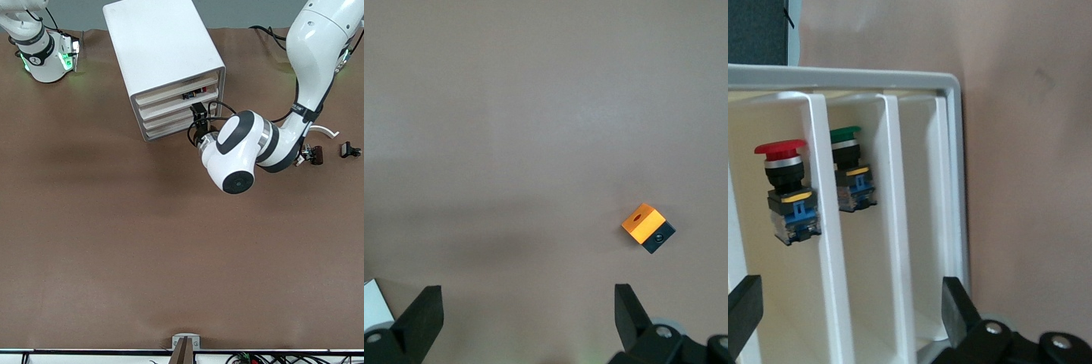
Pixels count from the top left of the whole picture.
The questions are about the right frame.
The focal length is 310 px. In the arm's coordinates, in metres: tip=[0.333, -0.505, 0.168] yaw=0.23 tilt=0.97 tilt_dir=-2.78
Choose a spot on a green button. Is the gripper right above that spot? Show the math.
Green button: pixel (851, 169)
Going straight down, the gripper lands at: (1025, 225)
Error right in the picture ≈ -0.106 m
Error up in the picture ≈ 0.046 m
Picture right, in the arm's axes = (cos(yaw), sin(yaw)) = (cos(0.23), sin(0.23)) = (0.974, 0.228)
Picture up, in the arm's axes = (-sin(yaw), cos(yaw)) = (-0.228, 0.974)
Move = error right × picture right + error up × picture up = -0.106 × (0.974, 0.228) + 0.046 × (-0.228, 0.974) = (-0.114, 0.021) m
Goal = tip + move = (0.333, -0.505) + (-0.114, 0.021) = (0.219, -0.484) m
Distance to move = √((-0.114)² + 0.021²) = 0.116 m
Lined up (within 0.02 m)? 0.116 ≥ 0.02, so no
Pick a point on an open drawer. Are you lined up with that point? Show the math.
Open drawer: pixel (877, 223)
Going straight down, the gripper lands at: (1025, 225)
Error right in the picture ≈ -0.096 m
Error up in the picture ≈ -0.005 m
Picture right, in the arm's axes = (cos(yaw), sin(yaw)) = (cos(0.23), sin(0.23)) = (0.974, 0.228)
Picture up, in the arm's axes = (-sin(yaw), cos(yaw)) = (-0.228, 0.974)
Move = error right × picture right + error up × picture up = -0.096 × (0.974, 0.228) + (-0.005) × (-0.228, 0.974) = (-0.092, -0.027) m
Goal = tip + move = (0.333, -0.505) + (-0.092, -0.027) = (0.241, -0.532) m
Distance to move = √((-0.092)² + (-0.027)²) = 0.096 m
Lined up (within 0.02 m)? 0.096 ≥ 0.02, so no
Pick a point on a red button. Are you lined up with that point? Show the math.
Red button: pixel (789, 189)
Going straight down, the gripper lands at: (1025, 225)
Error right in the picture ≈ -0.094 m
Error up in the picture ≈ 0.040 m
Picture right, in the arm's axes = (cos(yaw), sin(yaw)) = (cos(0.23), sin(0.23)) = (0.974, 0.228)
Picture up, in the arm's axes = (-sin(yaw), cos(yaw)) = (-0.228, 0.974)
Move = error right × picture right + error up × picture up = -0.094 × (0.974, 0.228) + 0.040 × (-0.228, 0.974) = (-0.101, 0.018) m
Goal = tip + move = (0.333, -0.505) + (-0.101, 0.018) = (0.232, -0.487) m
Distance to move = √((-0.101)² + 0.018²) = 0.103 m
Lined up (within 0.02 m)? 0.103 ≥ 0.02, so no
